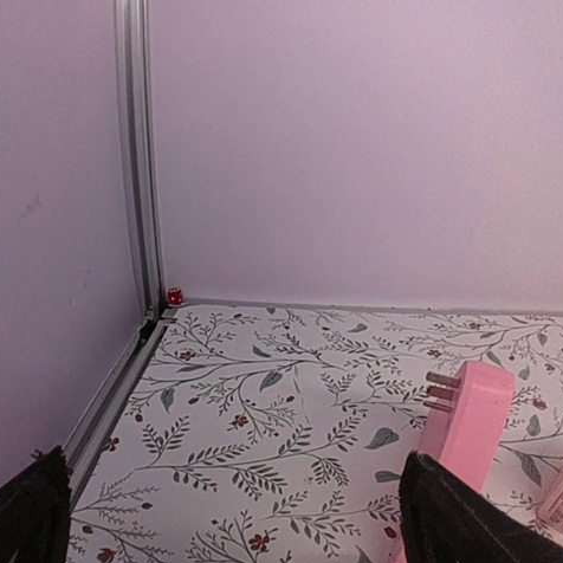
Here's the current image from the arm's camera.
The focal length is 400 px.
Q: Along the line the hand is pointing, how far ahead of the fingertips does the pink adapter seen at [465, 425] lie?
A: Approximately 64 millimeters.
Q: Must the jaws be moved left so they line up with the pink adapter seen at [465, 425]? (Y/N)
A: N
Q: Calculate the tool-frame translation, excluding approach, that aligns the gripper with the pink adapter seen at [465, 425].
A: Right by 119 millimeters, down by 57 millimeters.
